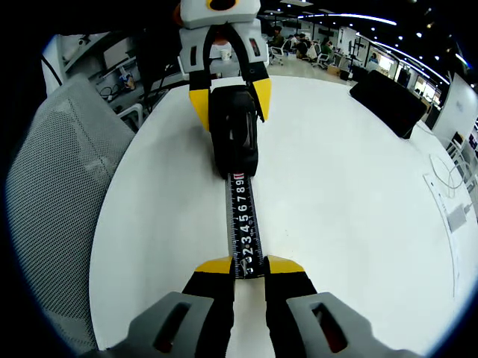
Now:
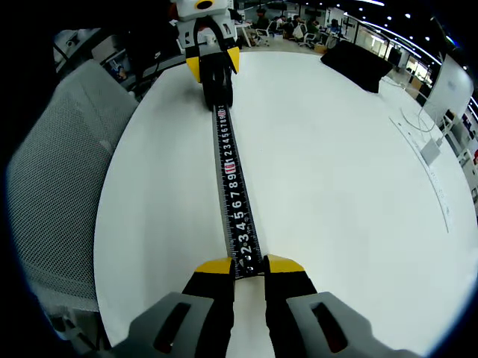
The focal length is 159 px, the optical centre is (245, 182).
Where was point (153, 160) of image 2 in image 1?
[144, 250]
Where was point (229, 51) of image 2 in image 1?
[256, 84]
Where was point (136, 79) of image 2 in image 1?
[144, 91]
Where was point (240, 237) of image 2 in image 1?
moved
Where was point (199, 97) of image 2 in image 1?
[208, 145]
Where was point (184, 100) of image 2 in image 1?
[187, 146]
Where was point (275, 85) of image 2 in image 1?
[308, 134]
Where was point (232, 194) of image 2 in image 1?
moved
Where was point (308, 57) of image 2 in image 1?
[335, 86]
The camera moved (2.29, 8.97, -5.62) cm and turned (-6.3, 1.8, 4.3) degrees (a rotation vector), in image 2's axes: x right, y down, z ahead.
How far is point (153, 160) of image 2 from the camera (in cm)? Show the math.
Match in image 1: (144, 250)
Lens distortion: too large to triangulate
Depth by eye ≈ 18.4 cm
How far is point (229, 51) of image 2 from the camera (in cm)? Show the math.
Match in image 1: (256, 84)
Lens distortion: too large to triangulate
Depth by eye ≈ 18.2 cm
